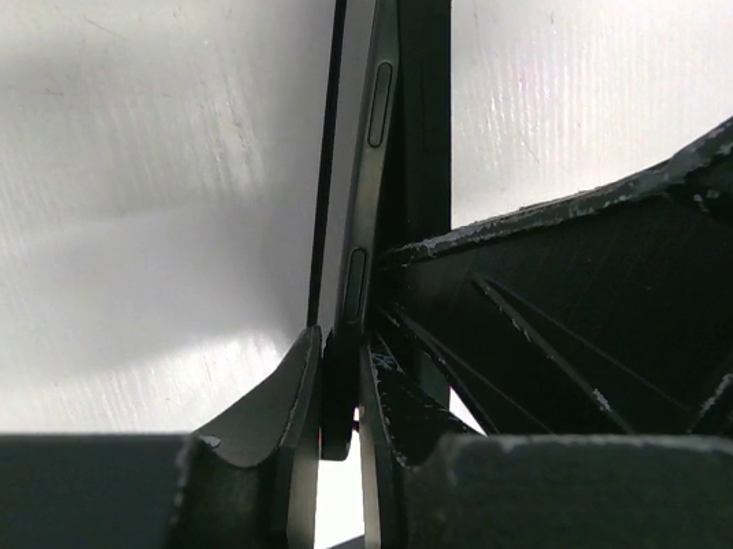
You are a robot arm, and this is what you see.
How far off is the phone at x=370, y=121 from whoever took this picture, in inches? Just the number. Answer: 4.9
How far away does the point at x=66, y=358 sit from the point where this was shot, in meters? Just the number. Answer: 0.174
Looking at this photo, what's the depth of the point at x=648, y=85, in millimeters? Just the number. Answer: 216
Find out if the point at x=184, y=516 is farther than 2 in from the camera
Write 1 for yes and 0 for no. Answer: 0
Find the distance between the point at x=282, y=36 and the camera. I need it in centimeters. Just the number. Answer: 17.1
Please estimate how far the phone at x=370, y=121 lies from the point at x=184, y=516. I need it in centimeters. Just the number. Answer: 10.7
